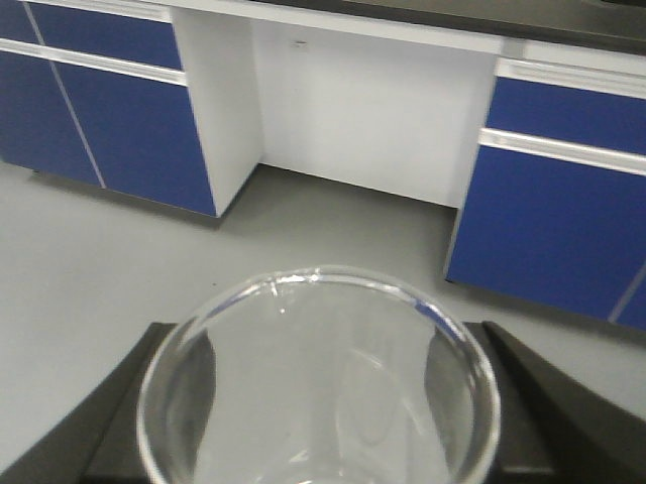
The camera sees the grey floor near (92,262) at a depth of 1.43 m.
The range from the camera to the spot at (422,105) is 1.35 m.
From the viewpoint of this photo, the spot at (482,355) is 0.10 m away.
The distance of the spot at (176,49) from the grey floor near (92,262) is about 0.69 m.
